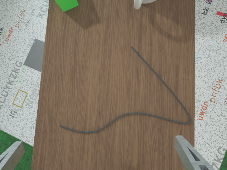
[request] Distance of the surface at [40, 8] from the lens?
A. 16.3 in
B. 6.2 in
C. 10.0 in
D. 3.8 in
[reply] A
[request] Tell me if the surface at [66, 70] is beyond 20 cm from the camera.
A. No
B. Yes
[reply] B
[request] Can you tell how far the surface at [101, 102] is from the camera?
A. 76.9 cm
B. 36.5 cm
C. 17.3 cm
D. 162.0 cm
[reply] B
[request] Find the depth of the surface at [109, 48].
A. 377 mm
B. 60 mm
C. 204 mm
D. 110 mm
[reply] A
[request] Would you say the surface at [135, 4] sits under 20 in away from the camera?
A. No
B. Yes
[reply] B
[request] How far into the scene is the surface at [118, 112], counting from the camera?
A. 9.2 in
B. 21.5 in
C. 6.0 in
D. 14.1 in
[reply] D
